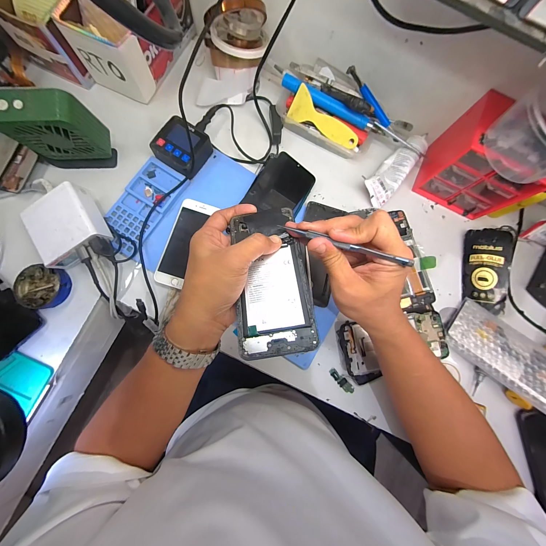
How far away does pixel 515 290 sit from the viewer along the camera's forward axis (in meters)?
0.399

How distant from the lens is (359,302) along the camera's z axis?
22.6 cm

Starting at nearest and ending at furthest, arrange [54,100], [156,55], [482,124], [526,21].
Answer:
[526,21]
[54,100]
[482,124]
[156,55]

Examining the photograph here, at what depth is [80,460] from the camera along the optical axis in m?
0.250

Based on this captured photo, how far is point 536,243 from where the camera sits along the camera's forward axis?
1.375 feet

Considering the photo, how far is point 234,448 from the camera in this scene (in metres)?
0.300

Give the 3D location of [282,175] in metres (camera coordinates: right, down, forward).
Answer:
(0.015, -0.158, 0.386)

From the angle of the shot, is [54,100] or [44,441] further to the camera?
[44,441]

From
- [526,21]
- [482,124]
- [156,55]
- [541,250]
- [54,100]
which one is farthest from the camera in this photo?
[541,250]

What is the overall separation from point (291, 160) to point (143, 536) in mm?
458

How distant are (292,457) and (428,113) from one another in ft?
1.832

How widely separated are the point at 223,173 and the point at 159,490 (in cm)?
41.6

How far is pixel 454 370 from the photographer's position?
0.379m

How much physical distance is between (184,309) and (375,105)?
41.2cm

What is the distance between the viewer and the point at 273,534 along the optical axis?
198mm

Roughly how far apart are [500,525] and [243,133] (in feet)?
1.875

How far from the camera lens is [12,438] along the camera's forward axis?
0.226 meters

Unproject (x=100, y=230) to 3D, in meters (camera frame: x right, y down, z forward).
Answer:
(-0.241, -0.059, 0.335)

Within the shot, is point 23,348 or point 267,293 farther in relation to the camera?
point 23,348

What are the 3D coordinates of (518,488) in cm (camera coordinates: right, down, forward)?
(25.6, 22.4, 24.9)

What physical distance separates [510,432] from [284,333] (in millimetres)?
432

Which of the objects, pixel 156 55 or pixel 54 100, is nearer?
pixel 54 100

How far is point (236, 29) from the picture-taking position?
0.346 metres
